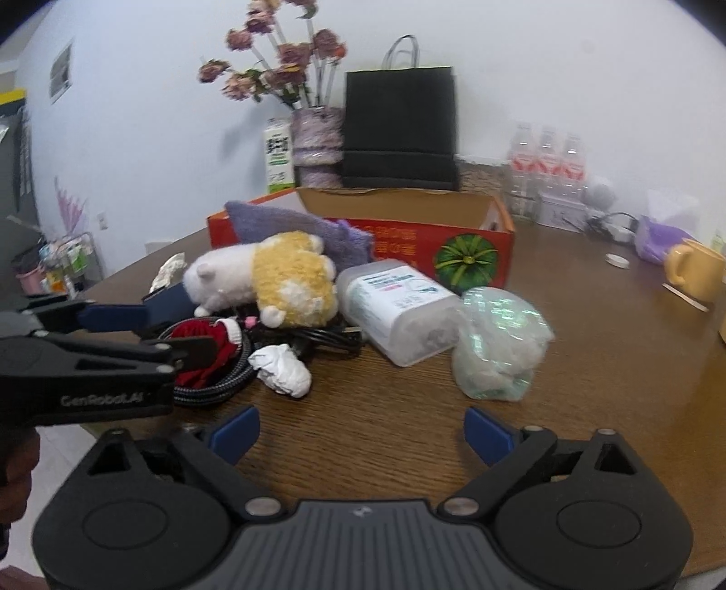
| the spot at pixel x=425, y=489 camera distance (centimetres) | 14.8 |
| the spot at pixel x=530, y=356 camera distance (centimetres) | 17.3 |
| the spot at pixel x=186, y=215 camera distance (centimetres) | 107.7 |
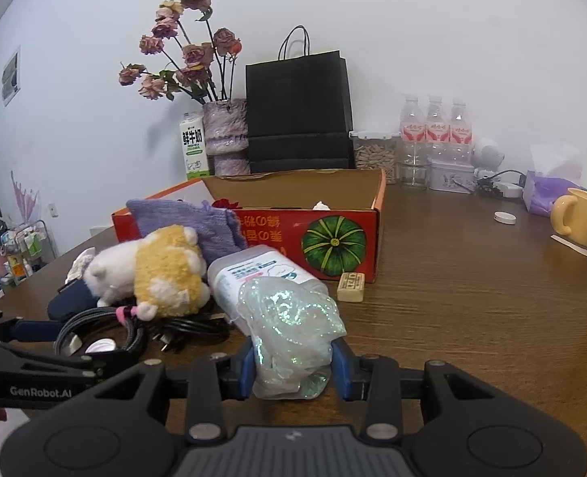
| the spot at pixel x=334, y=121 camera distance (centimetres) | 65.9 |
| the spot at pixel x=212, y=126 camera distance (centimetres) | 74.9 |
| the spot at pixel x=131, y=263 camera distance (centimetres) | 23.8 |
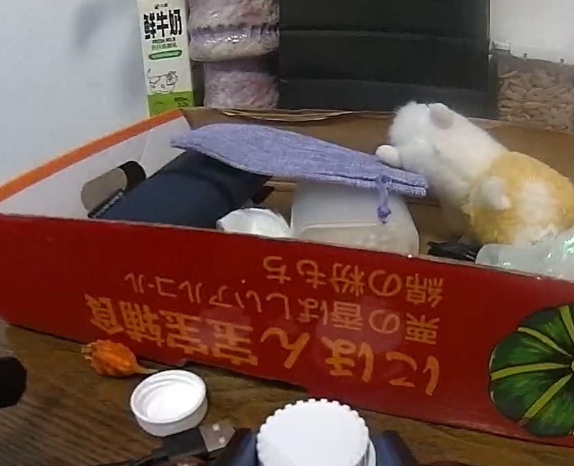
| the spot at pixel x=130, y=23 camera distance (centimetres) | 80.7 |
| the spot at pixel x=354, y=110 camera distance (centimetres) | 60.5 |
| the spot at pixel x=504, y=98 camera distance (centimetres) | 53.6 |
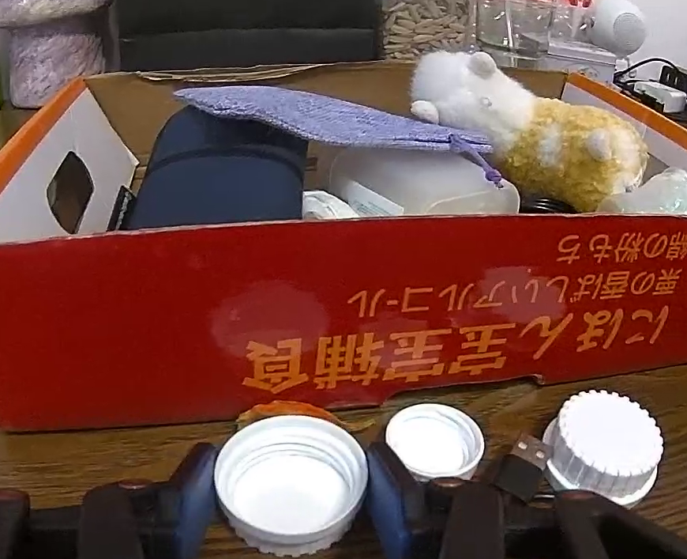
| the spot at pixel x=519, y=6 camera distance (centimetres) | 61.6 |
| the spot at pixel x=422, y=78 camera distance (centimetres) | 30.1 |
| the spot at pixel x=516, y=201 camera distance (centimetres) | 25.3 |
